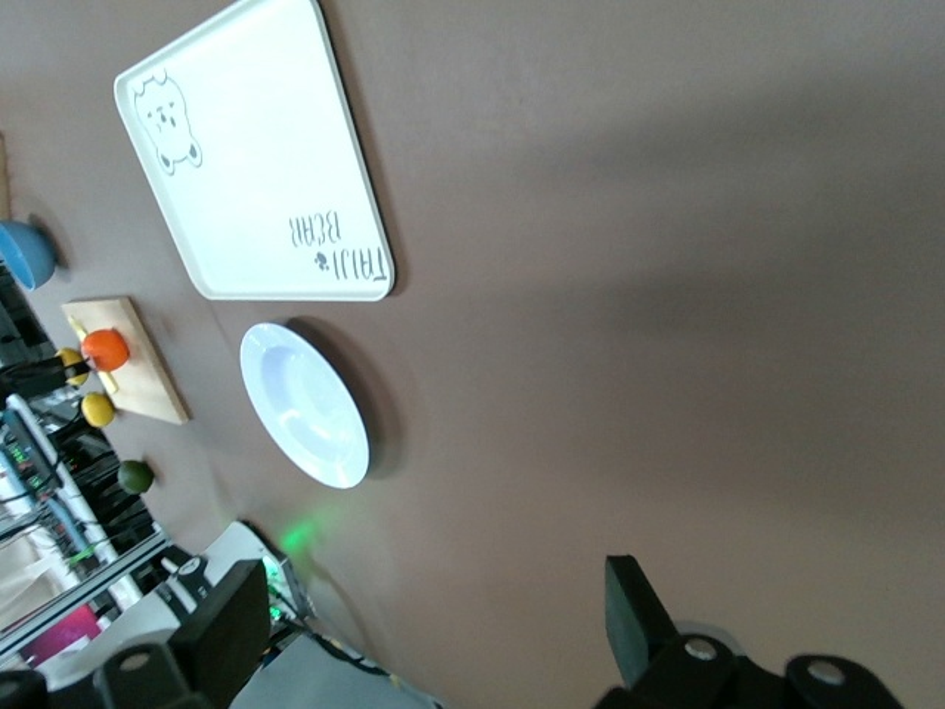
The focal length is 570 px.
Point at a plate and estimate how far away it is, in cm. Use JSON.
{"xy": [300, 398], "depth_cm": 71.4}
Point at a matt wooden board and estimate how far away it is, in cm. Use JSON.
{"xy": [145, 392], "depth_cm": 105.9}
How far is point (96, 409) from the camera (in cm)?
125.3
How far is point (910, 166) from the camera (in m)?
0.267
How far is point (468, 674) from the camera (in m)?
0.791
